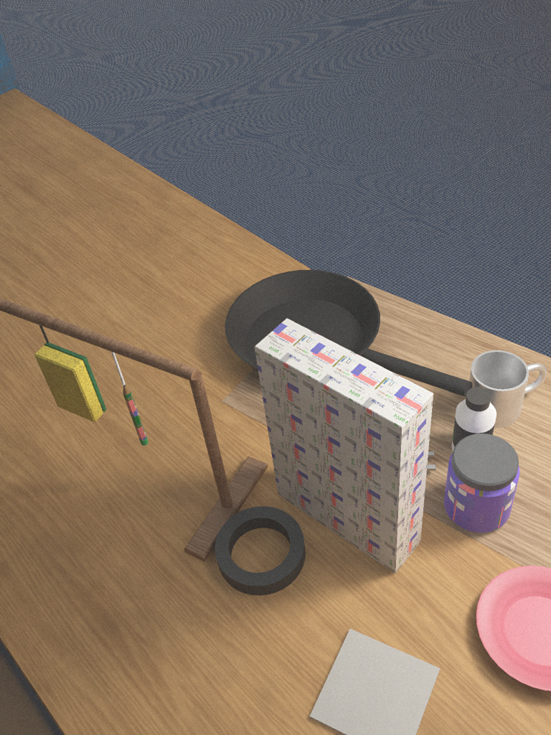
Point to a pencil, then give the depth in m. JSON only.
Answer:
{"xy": [135, 415], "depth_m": 0.941}

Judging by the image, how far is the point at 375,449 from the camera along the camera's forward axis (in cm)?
76.5

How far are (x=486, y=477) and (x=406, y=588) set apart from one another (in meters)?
0.164

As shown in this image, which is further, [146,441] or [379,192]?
[379,192]

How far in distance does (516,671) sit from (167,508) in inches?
18.42

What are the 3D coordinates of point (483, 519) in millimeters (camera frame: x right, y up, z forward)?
(249, -182, 908)

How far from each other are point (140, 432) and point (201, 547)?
0.163 metres

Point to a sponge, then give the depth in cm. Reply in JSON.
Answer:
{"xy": [71, 381], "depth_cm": 91.3}

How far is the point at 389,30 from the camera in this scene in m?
3.467

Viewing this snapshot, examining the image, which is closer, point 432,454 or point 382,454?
point 382,454

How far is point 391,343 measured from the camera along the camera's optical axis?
1176mm

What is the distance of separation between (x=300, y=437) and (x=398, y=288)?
4.781 ft

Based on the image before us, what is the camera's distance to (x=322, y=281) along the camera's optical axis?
1.245m

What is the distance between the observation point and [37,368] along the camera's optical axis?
3.978 feet

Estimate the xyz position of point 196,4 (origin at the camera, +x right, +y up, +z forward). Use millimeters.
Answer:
(-408, 1867, 3895)

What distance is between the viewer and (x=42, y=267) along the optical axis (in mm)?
1396

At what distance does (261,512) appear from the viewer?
3.148ft

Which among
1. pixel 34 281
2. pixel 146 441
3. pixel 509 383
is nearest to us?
pixel 146 441

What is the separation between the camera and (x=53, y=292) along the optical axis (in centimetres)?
134.2
